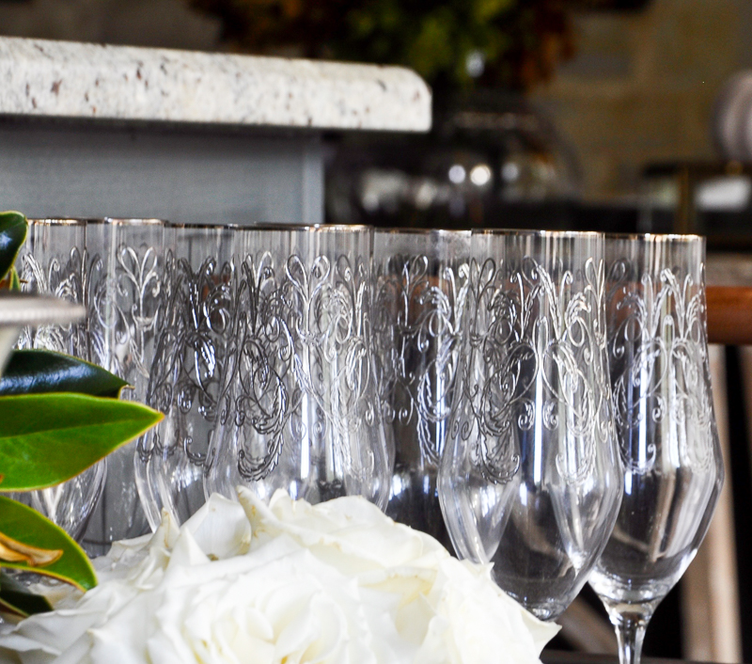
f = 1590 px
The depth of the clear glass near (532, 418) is 23.9in.
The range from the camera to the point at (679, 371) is 25.8in.
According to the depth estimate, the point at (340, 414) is 23.2in from the camera.
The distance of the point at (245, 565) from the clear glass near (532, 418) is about 6.3in.
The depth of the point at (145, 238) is 26.0in.
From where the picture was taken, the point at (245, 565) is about 19.2in away.
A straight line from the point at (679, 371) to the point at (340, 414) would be 6.0in long.
